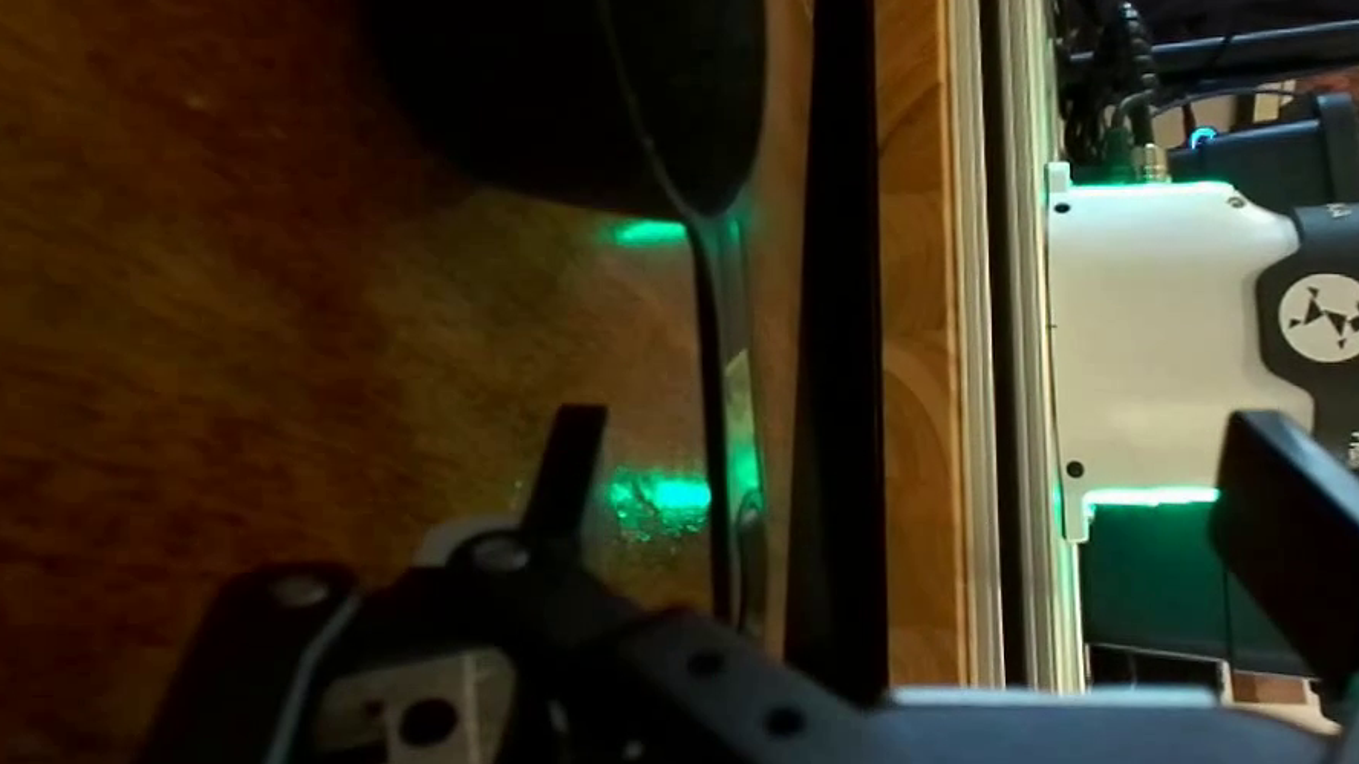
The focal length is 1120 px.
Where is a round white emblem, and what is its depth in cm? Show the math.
Position in the image: (1326, 313)
Edges: (1329, 274), (1329, 363)
Span in the image = 363 - 274 = 89 px
Actual span ≈ 3.6 cm
Distance = focal length * actual span / span in the image = 1120 * 3.6 / 89 = 45.3 cm
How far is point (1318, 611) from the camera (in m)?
0.134
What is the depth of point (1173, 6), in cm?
129.9
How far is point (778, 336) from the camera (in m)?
0.346
